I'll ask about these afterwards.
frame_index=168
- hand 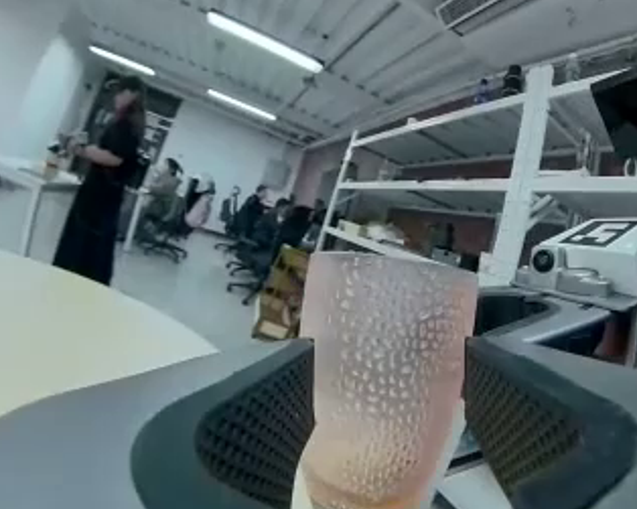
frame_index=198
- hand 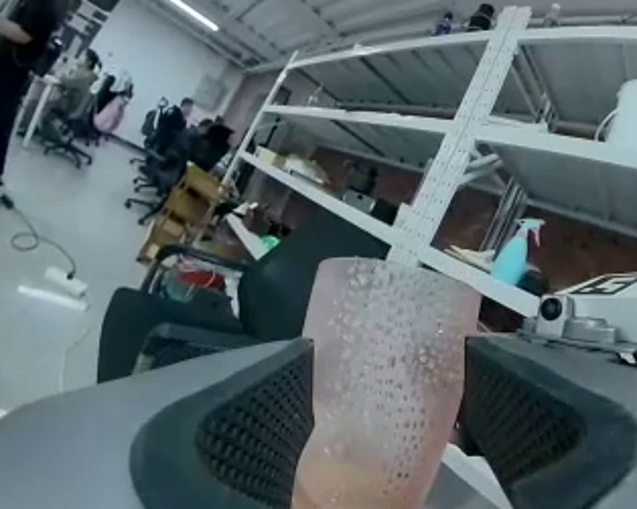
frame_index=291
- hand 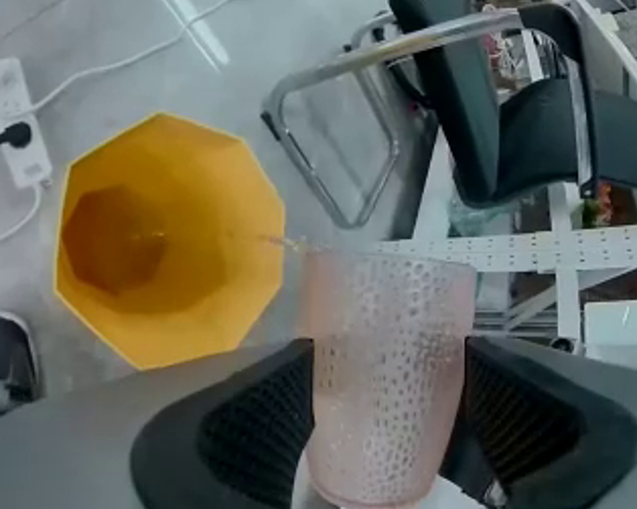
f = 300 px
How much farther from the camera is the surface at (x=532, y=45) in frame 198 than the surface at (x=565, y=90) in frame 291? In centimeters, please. 17 cm
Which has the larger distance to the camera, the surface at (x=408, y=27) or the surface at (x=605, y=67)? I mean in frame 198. the surface at (x=408, y=27)
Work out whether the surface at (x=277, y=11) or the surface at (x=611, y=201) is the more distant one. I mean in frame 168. the surface at (x=277, y=11)
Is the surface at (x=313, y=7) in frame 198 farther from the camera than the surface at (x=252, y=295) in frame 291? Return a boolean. true
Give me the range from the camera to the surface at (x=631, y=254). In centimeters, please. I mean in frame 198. 82 cm
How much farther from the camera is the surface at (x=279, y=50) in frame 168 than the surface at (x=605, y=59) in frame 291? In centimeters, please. 165 cm
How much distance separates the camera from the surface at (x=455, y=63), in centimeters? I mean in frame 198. 116 cm
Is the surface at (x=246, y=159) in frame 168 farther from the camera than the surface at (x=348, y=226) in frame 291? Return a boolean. true
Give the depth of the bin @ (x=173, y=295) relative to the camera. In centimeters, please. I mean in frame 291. 44 cm
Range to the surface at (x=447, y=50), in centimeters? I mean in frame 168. 223 cm
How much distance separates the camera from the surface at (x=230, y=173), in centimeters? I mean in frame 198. 252 cm
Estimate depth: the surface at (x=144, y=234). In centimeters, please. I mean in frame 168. 409 cm
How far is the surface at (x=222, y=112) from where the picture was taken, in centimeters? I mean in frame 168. 544 cm
